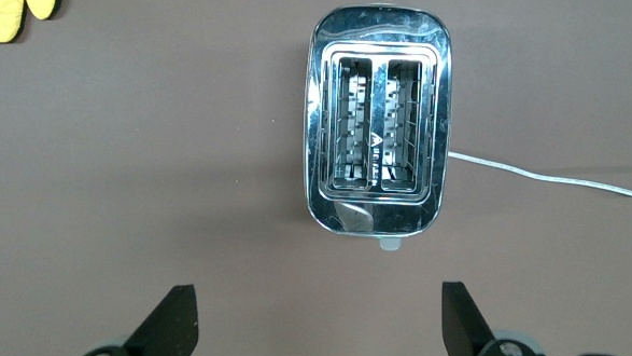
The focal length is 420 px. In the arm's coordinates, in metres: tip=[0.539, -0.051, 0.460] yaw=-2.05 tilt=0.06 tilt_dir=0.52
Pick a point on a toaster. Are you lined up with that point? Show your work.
Toaster: at (376, 138)
Where the gripper would land: (348, 170)
Offset right in the picture ~ 0.029 m
Offset up in the picture ~ 0.037 m
Picture right, in the arm's axes = (cos(yaw), sin(yaw)) = (cos(-2.05), sin(-2.05)) = (-0.461, -0.887)
Picture up, in the arm's axes = (-sin(yaw), cos(yaw)) = (0.887, -0.461)
Move = offset right * picture right + offset up * picture up = 0.029 * (-0.461, -0.887) + 0.037 * (0.887, -0.461) = (0.019, -0.043) m
New position = tip + move = (0.539, -0.051) + (0.019, -0.043) = (0.558, -0.094) m
Distance to move = sqrt(0.019**2 + (-0.043)**2) = 0.047 m
Lined up (within 0.02 m)? 0.047 >= 0.02, so no
